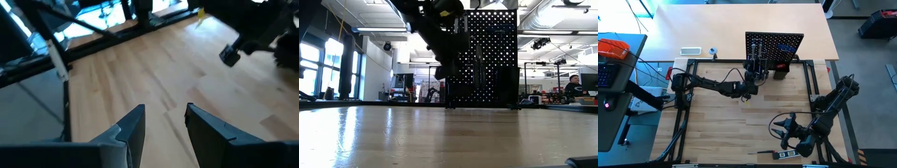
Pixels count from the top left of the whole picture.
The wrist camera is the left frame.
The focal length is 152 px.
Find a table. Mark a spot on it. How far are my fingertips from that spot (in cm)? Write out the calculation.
Where the fingertips would meet: pixel (167, 110), depth: about 10.9 cm
Table: pixel (154, 74), depth: about 48.6 cm
Forward = object depth - fingertip depth = 48.6 - 10.9 = 37.7 cm
Right of the fingertips: about -0.4 cm
Down from the fingertips: about -5.1 cm
Distance = sqrt(forward^2 + right^2 + down^2) = sqrt(37.7^2 + (-0.4)^2 + (-5.1)^2) = 38.0 cm
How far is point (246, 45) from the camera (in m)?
0.304
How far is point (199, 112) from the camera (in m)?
0.088
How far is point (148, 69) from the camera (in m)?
0.504
